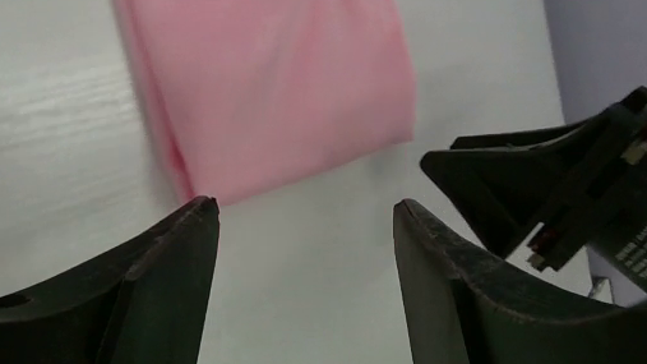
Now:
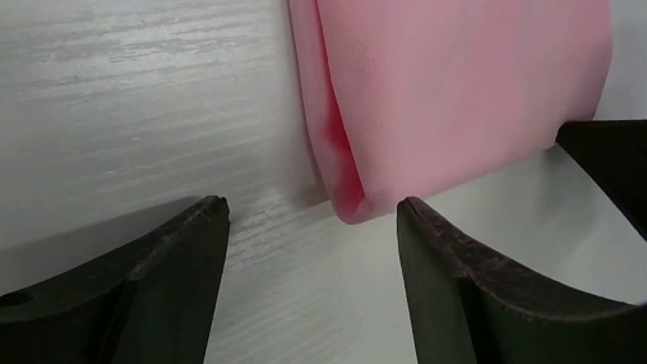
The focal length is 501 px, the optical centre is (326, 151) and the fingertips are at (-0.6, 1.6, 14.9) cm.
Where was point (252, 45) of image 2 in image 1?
[113, 105]
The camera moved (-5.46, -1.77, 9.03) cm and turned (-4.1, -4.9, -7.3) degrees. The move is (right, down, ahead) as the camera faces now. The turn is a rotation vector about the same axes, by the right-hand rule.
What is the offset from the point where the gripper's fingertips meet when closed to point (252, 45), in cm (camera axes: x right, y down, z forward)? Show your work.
In image 1: (113, 105)
Lens distortion: small
Corrected for the turn = (113, 105) rotated by (4.1, 4.9, 7.3) degrees = (169, 47)
Shift in x = 169 - 252 = -83 px
Pixels from centre = 169 - 326 = -157 px
Depth = (focal length * move right - pixels from centre * move ahead) / shift = (501 * (-5.46) - (-157) * 9.03) / (-83) = (-2735.46 - (-1417.71)) / (-83) = -1317.75 / (-83) = 15.9 cm
Right of the camera = (x - centre x) * depth / focal length = (252 - 326) * 15.9 / 501 = -2.3 cm
Down from the camera = (y - centre y) * depth / focal length = (45 - 151) * 15.9 / 501 = -3.4 cm
Offset = (right, down, depth) - fingertips = (-2.3, -3.4, 15.9) - (-0.6, 1.6, 14.9) = (-1.7, -5.0, 1.0) cm
Is that point where the fingertips would close? no
